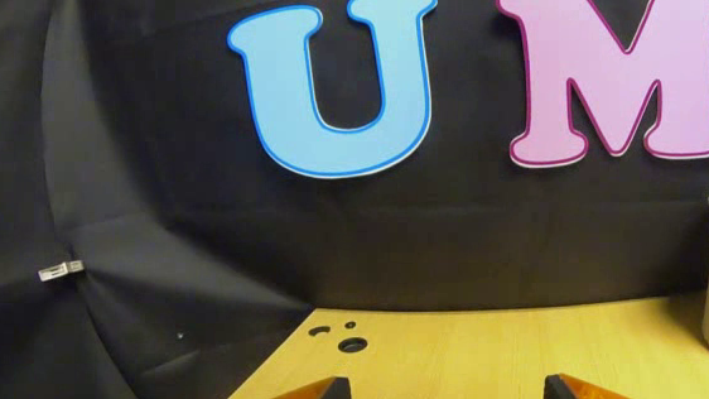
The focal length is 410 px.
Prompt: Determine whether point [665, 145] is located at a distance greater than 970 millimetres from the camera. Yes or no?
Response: no

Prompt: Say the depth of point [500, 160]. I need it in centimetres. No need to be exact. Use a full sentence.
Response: From the viewpoint of this photo, point [500, 160] is 52 centimetres away.

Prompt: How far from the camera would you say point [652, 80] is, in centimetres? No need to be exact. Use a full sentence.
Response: In this image, the depth of point [652, 80] is roughly 40 centimetres.

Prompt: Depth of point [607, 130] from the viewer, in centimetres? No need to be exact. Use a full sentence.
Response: Point [607, 130] sits 45 centimetres from the camera.

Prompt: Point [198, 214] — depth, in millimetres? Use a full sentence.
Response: The z-distance from the camera to point [198, 214] is 678 millimetres.

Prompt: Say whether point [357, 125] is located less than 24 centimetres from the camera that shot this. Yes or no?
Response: no

